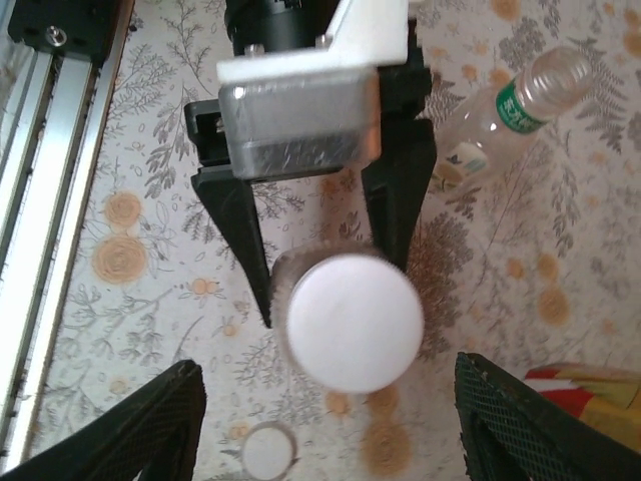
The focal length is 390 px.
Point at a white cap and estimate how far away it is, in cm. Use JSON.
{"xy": [355, 313], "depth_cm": 11.0}
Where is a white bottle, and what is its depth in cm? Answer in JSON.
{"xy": [493, 127], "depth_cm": 28.5}
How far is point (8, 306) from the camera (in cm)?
27.8
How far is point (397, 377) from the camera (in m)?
0.11
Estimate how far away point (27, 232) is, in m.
0.29
